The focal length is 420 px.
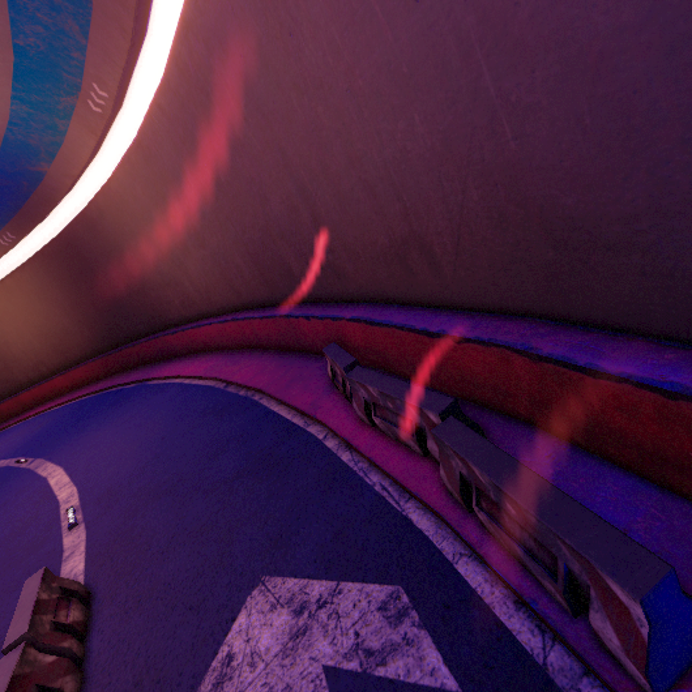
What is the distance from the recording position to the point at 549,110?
10.5 ft

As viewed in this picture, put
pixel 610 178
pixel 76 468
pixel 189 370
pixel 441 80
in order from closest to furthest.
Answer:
1. pixel 610 178
2. pixel 441 80
3. pixel 76 468
4. pixel 189 370

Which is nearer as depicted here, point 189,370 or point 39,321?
point 189,370

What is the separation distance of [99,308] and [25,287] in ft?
18.3

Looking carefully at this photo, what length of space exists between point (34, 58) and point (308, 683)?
1496cm

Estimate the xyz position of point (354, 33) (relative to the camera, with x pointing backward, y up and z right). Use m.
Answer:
(-4.54, 3.57, 0.10)

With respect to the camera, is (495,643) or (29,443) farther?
(29,443)

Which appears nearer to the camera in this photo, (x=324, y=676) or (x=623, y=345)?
(x=623, y=345)

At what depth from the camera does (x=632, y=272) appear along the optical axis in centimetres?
345

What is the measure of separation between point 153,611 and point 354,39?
7.90 metres

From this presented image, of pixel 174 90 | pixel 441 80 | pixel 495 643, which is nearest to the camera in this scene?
pixel 495 643

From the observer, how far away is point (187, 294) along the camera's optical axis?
17.5 meters

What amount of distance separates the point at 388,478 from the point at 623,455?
2996 mm

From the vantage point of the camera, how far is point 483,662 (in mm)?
3614

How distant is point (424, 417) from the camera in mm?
5359

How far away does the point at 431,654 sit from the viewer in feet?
12.7

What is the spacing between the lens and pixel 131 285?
1994cm

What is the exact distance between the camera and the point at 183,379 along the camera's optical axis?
656 inches

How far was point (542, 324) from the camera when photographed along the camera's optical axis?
4.75m

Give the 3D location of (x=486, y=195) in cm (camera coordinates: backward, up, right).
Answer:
(-441, 165, 154)

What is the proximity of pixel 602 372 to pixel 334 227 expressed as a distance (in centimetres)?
551

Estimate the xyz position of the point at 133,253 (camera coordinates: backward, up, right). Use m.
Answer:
(-18.06, 4.01, -9.10)

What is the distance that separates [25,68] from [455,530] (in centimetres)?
1538
